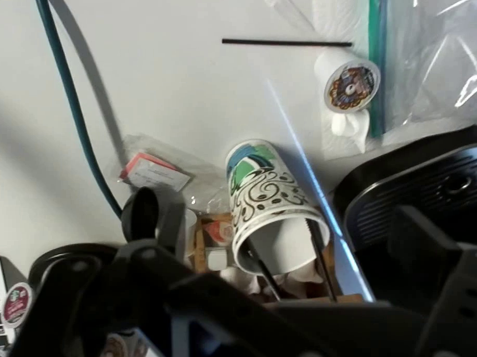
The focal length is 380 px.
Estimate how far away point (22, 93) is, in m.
0.344
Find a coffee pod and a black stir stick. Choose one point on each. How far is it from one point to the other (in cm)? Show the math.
Coffee pod: at (349, 86), depth ≈ 32.9 cm
Black stir stick: at (286, 42), depth ≈ 34.0 cm
Gap in the image plane ≈ 6.7 cm
Depth gap = 34.0 − 32.9 = 1.1 cm
Straight-line distance = √(gap in the image plane² + depth gap²) = √(6.7² + 1.1²) = 6.8 cm
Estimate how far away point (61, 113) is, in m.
0.362
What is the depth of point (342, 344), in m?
0.084
